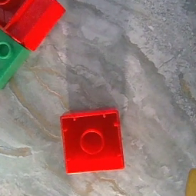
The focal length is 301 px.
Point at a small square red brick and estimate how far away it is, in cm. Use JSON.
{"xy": [93, 141], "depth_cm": 16.3}
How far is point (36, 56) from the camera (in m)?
0.187
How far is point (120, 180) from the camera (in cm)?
18.3
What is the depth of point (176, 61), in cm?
18.1
